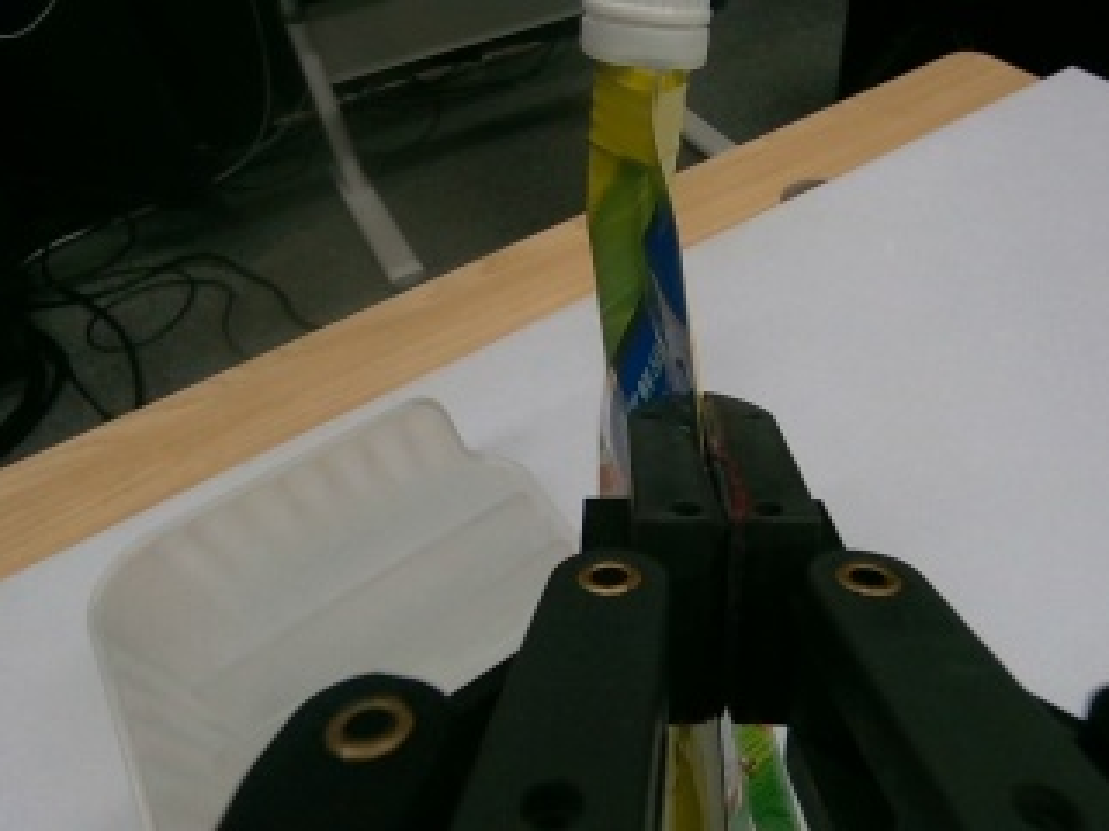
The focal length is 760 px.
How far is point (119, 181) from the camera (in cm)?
156.2
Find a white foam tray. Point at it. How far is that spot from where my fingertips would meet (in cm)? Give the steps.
Where the fingertips would meet: pixel (684, 465), depth: about 11.4 cm
White foam tray: pixel (303, 573), depth: about 28.0 cm
Ahead = object depth - fingertip depth = 28.0 - 11.4 = 16.6 cm
Right of the fingertips: about -12.8 cm
Down from the fingertips: about 5.1 cm
Total distance = sqrt(ahead^2 + right^2 + down^2) = sqrt(16.6^2 + (-12.8)^2 + 5.1^2) = 21.6 cm
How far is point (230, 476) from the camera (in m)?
0.364
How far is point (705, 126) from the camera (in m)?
1.694
